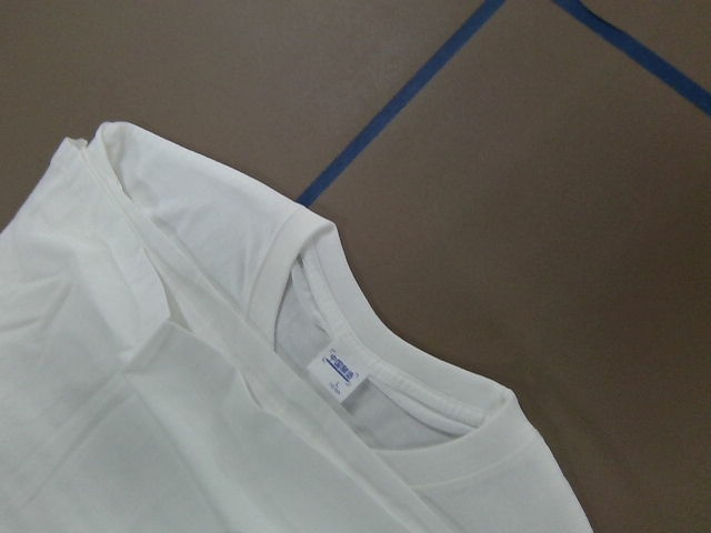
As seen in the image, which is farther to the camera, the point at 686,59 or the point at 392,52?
the point at 392,52

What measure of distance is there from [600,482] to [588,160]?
6.89 inches

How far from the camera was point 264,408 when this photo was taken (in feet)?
1.05

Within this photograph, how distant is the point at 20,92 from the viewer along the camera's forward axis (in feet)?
1.34

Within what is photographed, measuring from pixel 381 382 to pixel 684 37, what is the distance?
0.26 metres

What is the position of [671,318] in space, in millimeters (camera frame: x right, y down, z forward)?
(166, 28, 271)

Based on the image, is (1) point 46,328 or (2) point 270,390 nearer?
(2) point 270,390

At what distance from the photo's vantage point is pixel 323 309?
1.029 feet

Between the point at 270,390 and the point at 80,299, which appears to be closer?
the point at 270,390

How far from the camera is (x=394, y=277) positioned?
310mm

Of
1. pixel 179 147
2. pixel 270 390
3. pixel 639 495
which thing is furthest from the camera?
pixel 179 147

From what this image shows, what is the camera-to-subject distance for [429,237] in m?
0.31

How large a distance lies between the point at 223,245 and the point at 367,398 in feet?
0.45

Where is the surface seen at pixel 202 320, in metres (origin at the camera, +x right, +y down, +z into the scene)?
(-0.102, 0.037, 0.339)

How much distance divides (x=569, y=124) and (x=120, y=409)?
0.34 m

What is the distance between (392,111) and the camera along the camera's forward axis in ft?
1.06

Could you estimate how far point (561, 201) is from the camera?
292mm

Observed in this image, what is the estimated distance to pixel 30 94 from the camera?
1.334ft

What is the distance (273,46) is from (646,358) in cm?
30.1

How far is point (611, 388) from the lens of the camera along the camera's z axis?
27.3cm

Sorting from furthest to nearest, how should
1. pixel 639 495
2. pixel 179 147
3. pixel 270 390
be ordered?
pixel 179 147 → pixel 270 390 → pixel 639 495

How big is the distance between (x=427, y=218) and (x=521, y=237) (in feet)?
0.18

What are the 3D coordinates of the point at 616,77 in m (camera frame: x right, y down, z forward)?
(0.148, -0.107, 0.292)
